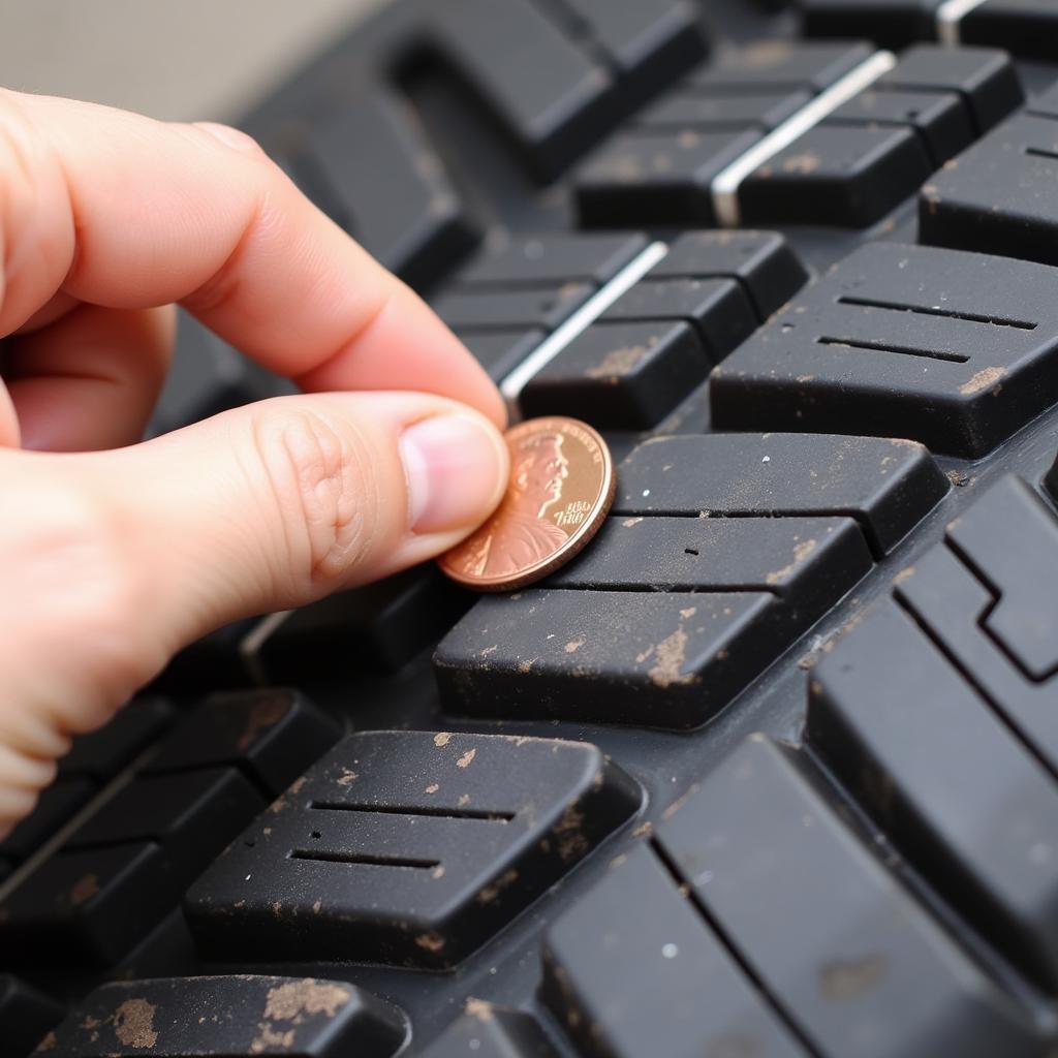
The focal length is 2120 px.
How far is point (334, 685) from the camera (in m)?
0.222
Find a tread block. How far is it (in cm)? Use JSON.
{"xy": [409, 846], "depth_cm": 18.1}
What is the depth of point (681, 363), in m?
0.218
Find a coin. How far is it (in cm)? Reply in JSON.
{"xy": [538, 507], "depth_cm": 20.7}
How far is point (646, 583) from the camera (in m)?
0.190
